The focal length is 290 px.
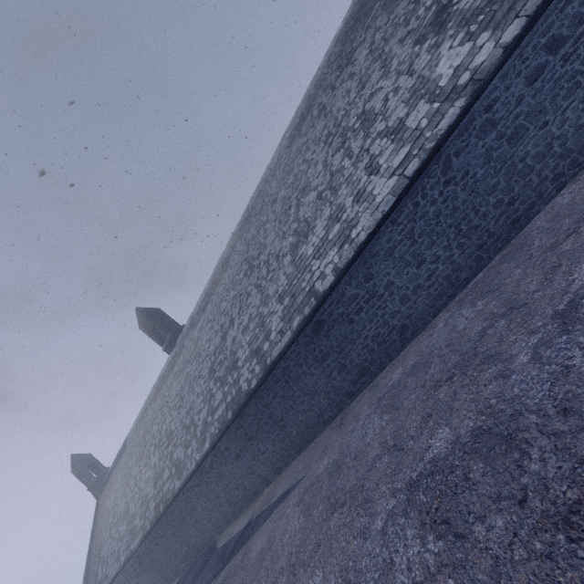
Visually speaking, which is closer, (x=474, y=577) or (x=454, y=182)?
(x=474, y=577)

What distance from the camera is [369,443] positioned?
6676mm

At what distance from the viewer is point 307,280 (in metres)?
9.62

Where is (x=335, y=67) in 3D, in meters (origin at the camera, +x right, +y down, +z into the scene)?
(1.75, -9.06, 11.81)

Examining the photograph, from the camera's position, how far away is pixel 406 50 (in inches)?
337

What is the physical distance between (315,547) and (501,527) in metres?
4.22

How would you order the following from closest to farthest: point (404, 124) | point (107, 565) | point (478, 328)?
point (478, 328)
point (404, 124)
point (107, 565)

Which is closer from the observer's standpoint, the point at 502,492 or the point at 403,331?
the point at 502,492

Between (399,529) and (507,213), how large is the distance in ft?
22.9

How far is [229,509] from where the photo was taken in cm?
1313

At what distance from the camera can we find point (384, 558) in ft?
13.1

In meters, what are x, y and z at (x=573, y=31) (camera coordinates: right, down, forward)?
(5.63, -5.21, 5.84)

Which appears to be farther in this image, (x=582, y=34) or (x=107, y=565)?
(x=107, y=565)

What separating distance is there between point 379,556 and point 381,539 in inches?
8.2

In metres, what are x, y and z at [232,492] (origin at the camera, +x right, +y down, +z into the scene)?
(-2.61, 8.76, 12.77)

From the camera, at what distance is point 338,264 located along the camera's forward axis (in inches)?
339

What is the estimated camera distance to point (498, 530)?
2.94m

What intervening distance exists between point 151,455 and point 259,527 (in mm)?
11792

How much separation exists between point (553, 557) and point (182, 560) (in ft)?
63.9

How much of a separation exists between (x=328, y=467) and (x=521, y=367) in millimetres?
5675

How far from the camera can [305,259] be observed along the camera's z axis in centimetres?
1005

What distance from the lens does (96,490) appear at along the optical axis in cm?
2700

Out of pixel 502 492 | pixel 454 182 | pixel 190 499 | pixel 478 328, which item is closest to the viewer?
pixel 502 492
